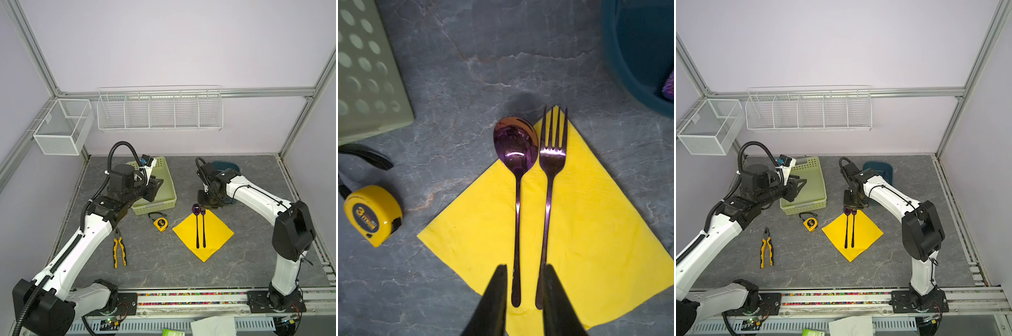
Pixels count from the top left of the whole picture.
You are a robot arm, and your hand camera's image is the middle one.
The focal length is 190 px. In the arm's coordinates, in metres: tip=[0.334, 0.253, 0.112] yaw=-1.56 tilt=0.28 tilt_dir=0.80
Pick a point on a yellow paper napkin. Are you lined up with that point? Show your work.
Yellow paper napkin: pixel (602, 232)
Going straight down, the gripper lands at: (541, 192)
Offset right in the picture ~ 0.059 m
Offset up in the picture ~ -0.035 m
Picture right, in the arm's axes = (cos(yaw), sin(yaw)) = (cos(-1.56), sin(-1.56)) = (0.011, -1.000)
Picture up, in the arm's axes = (-sin(yaw), cos(yaw)) = (1.000, 0.011)
Move = offset right * picture right + offset up * picture up = 0.059 * (0.011, -1.000) + (-0.035) * (1.000, 0.011) = (-0.034, -0.059) m
Target = tip + move = (0.334, 0.253) + (-0.034, -0.059) = (0.300, 0.194) m
Length of the move = sqrt((-0.034)**2 + (-0.059)**2) = 0.068 m
Lined up (within 0.02 m)? 0.068 >= 0.02, so no
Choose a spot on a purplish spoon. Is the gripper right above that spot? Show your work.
Purplish spoon: pixel (515, 142)
Going straight down, the gripper lands at: (541, 192)
Offset right in the picture ~ -0.021 m
Offset up in the picture ~ 0.048 m
Picture right, in the arm's axes = (cos(yaw), sin(yaw)) = (cos(-1.56), sin(-1.56)) = (0.011, -1.000)
Picture up, in the arm's axes = (-sin(yaw), cos(yaw)) = (1.000, 0.011)
Move = offset right * picture right + offset up * picture up = -0.021 * (0.011, -1.000) + 0.048 * (1.000, 0.011) = (0.048, 0.022) m
Target = tip + move = (0.334, 0.253) + (0.048, 0.022) = (0.382, 0.275) m
Length of the move = sqrt(0.048**2 + 0.022**2) = 0.053 m
Lined up (within 0.02 m)? 0.053 >= 0.02, so no
